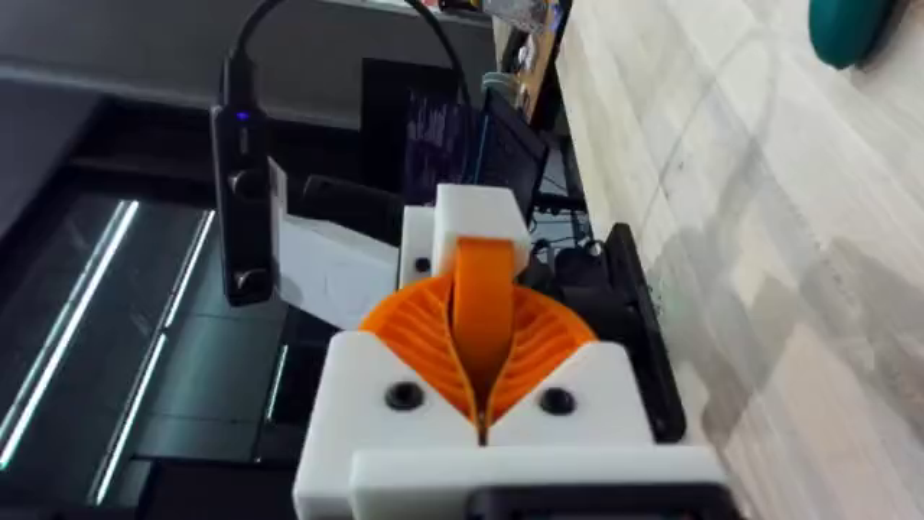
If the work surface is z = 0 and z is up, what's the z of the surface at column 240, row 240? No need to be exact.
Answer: It's 29 cm up.
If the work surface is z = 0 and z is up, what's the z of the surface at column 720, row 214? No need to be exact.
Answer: Its height is 0 cm.
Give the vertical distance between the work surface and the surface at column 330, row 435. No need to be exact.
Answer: Its height is 20 cm.
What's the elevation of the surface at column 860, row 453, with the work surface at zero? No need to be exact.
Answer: Its height is 0 cm.
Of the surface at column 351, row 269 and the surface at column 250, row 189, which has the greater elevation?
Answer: It's the surface at column 250, row 189.
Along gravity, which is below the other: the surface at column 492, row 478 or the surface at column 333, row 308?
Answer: The surface at column 492, row 478 is lower.
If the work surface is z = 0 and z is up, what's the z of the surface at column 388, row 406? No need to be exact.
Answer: Its height is 19 cm.
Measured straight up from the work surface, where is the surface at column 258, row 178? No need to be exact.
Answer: It's 28 cm up.
